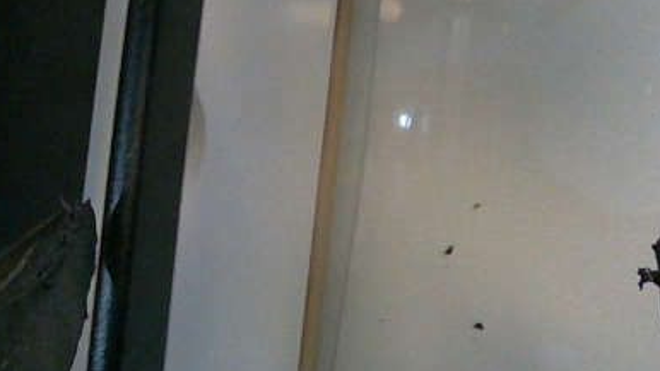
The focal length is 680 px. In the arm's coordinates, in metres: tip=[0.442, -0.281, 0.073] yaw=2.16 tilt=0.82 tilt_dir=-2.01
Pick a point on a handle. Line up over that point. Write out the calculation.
Handle: at (165, 7)
Going straight down, the gripper lands at: (543, 211)
Offset right in the image ~ -0.029 m
Offset up in the image ~ 0.032 m
Image right, in the arm's axes = (cos(yaw), sin(yaw)) = (cos(2.16), sin(2.16)) = (-0.556, 0.831)
Image up, in the arm's axes = (-sin(yaw), cos(yaw)) = (-0.831, -0.556)
Move = offset right * image right + offset up * image up = -0.029 * (-0.556, 0.831) + 0.032 * (-0.831, -0.556) = (-0.010, -0.042) m
Goal = tip + move = (0.442, -0.281) + (-0.010, -0.042) = (0.432, -0.323) m
Length of the move = sqrt((-0.010)**2 + (-0.042)**2) = 0.043 m
Lined up before moving (within 0.02 m)? 0.043 >= 0.02, so no
